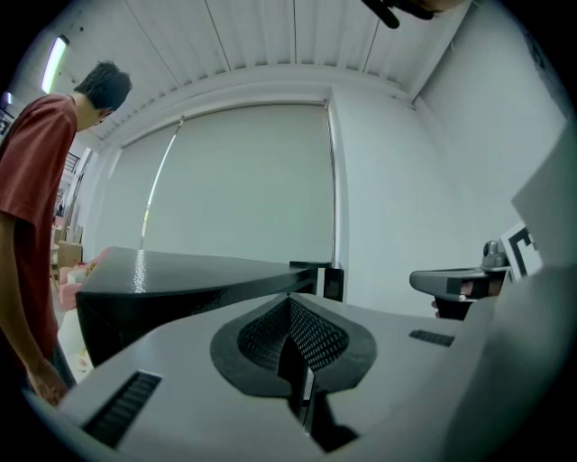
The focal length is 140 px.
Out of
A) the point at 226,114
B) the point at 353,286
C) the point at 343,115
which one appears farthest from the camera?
the point at 226,114

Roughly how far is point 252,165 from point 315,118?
776 millimetres

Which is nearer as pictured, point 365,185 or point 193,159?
point 365,185

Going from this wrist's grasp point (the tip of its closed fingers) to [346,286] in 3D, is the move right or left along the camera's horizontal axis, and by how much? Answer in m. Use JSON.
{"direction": "right", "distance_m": 0.301}

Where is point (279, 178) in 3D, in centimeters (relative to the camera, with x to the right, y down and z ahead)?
(-6.8, -38.3, 98.2)

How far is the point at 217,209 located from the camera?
965 mm

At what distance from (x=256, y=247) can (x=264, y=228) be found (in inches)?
5.53

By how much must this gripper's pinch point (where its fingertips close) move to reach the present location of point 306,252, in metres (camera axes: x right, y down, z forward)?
(0.116, 0.098, 0.768)

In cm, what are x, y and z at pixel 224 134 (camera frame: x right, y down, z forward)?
(-62.7, -92.4, 110.3)

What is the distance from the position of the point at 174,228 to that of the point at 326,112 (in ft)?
5.913

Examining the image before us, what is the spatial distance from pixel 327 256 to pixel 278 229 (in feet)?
1.236

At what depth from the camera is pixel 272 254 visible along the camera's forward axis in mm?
888

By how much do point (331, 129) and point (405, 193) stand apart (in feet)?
2.685

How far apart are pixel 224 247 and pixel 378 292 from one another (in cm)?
101.7

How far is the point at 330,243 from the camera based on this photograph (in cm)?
87.8

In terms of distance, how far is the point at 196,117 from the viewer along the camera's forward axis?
1.197m

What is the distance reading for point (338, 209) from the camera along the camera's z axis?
34.84 inches

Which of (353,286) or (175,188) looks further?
(175,188)

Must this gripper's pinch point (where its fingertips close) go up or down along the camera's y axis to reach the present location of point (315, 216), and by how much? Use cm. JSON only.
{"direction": "up", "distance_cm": 14.3}

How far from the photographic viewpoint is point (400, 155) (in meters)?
0.761

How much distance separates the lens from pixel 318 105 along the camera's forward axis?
3.671 feet

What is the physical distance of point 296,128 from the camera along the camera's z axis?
1067mm

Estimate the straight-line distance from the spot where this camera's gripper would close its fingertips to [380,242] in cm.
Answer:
76.0

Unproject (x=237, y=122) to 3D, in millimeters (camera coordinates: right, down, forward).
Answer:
(-513, -1087, 1125)

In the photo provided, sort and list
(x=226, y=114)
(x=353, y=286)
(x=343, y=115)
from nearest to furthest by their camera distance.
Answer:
1. (x=353, y=286)
2. (x=343, y=115)
3. (x=226, y=114)

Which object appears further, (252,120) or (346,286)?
(252,120)

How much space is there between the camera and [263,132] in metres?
1.078
